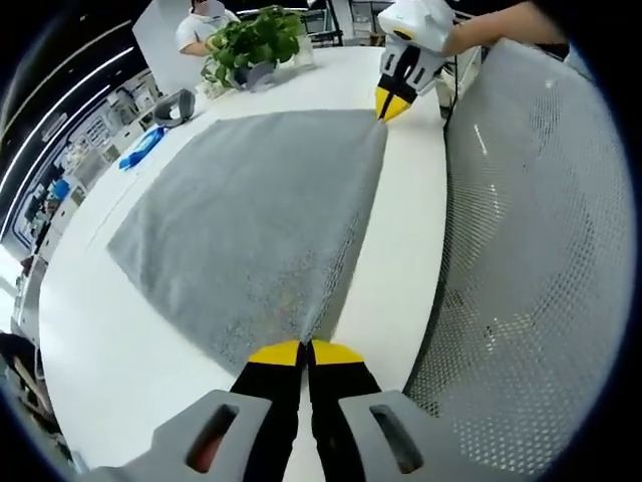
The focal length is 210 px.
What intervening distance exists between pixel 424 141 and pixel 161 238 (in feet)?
1.163

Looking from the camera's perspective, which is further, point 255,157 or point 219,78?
point 219,78

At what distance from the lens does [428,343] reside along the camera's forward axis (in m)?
0.116

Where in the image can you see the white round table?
(110, 363)

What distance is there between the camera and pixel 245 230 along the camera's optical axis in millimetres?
185

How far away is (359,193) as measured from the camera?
0.629 feet

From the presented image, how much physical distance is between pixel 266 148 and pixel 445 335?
0.939 ft

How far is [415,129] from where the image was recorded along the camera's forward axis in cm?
24.7

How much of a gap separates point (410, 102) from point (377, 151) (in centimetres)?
8.9

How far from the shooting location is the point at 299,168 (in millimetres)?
223

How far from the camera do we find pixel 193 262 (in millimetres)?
180

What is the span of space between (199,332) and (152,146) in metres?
0.612

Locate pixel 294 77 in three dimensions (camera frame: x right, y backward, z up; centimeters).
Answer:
(-6.2, -51.4, 52.0)

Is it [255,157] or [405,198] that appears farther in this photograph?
[255,157]

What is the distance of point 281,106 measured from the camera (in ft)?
1.176

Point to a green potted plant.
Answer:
[256, 40]

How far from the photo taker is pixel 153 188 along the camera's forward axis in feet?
0.950

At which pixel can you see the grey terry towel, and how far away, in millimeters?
[251, 212], 197 millimeters

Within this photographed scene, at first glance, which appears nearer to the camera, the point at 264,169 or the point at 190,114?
the point at 264,169

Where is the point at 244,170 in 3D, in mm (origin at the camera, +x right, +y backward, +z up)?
(-86, -241, 91)
